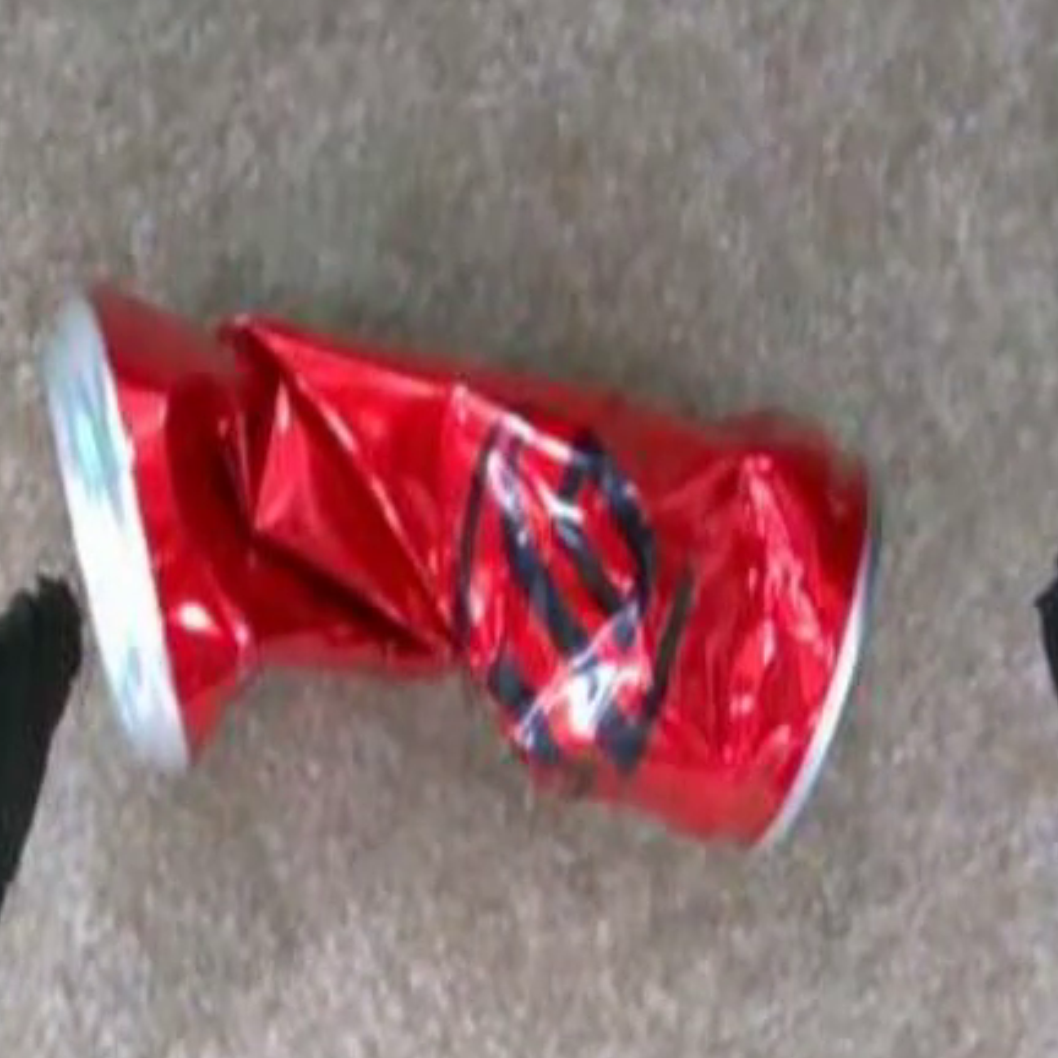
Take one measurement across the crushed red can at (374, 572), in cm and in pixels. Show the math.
True size ≈ 11.0 cm
Opposite edges: (66, 513), (859, 667)
Size in pixels = √((859 − 66)² + (667 − 513)²) = 808 px
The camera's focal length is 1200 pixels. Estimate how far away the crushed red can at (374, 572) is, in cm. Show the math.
Depth = focal length × true size ÷ size in pixels = 1200 × 11.0 ÷ 808 = 16.3 cm
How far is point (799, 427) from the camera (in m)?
0.224
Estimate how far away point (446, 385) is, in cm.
17.2
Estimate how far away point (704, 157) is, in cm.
22.2
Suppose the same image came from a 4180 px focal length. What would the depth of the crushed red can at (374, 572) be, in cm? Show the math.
Depth = focal length × true size ÷ size in pixels = 4180 × 11.0 ÷ 808 = 56.9 cm
